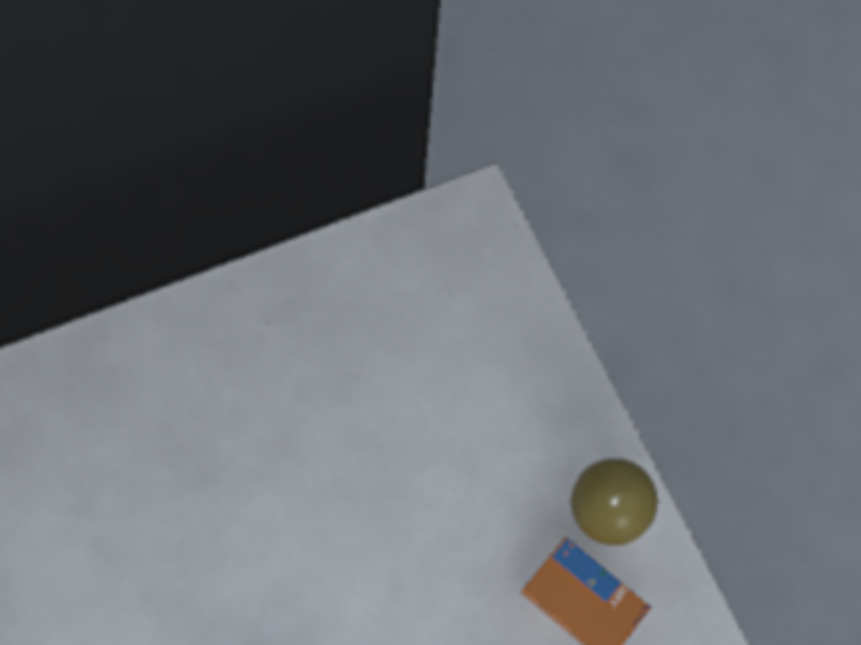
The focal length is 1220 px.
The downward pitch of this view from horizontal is 68 deg.
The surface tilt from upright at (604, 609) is 90 deg.
